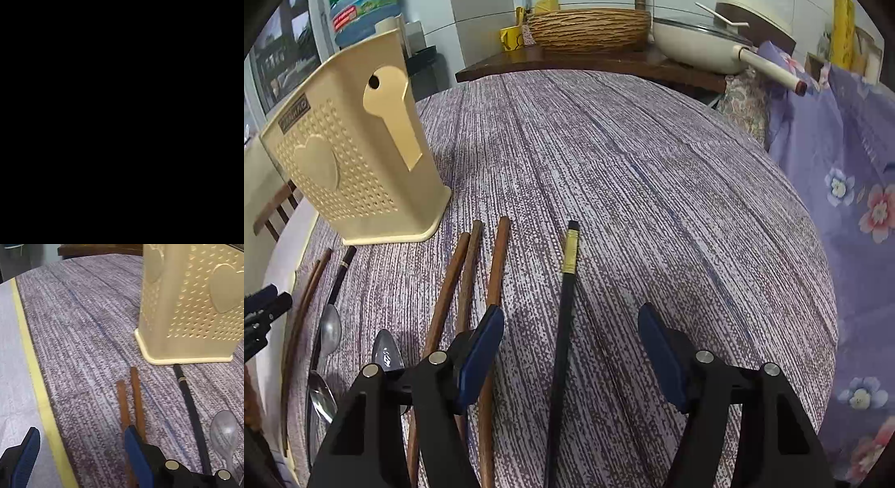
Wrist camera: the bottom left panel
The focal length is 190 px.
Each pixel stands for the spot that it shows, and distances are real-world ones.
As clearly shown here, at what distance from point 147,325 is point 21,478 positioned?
0.170 meters

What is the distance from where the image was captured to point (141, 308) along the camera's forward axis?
200 millimetres

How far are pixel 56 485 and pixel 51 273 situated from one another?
0.411m

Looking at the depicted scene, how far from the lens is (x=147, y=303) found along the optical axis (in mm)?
178

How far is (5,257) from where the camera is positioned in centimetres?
51.6

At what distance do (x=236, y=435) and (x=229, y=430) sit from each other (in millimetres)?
14

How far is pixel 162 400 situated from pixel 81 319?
0.148 m

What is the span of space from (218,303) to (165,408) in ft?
0.353

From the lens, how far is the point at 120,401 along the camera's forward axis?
0.160 metres

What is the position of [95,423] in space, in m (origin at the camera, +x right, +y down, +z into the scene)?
(-0.021, 0.046, 0.143)

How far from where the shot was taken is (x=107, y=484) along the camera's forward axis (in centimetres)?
11.1

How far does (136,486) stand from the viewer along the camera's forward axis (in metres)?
0.113

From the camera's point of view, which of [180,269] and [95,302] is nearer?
[180,269]

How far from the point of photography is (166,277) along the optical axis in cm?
13.1

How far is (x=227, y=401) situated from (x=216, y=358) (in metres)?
0.058

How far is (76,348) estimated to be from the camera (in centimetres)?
20.0

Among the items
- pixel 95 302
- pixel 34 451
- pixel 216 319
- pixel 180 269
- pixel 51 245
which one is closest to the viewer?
pixel 34 451

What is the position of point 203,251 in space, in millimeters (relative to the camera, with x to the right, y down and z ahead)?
(65, -84, 111)

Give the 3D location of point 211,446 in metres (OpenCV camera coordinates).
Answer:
(0.082, 0.067, 0.140)

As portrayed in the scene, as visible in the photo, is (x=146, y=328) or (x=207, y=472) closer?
(x=207, y=472)

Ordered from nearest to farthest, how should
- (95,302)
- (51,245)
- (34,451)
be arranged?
1. (34,451)
2. (95,302)
3. (51,245)

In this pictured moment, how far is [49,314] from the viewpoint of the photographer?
24.5 centimetres

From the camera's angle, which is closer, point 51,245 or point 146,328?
point 146,328
